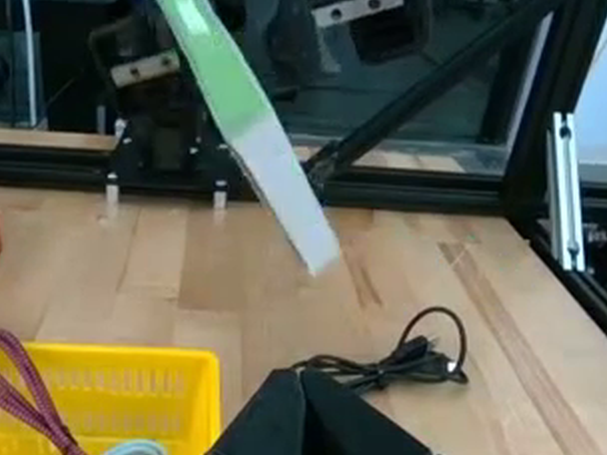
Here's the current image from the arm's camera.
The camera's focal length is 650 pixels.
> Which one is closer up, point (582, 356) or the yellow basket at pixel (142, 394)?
The yellow basket at pixel (142, 394) is closest.
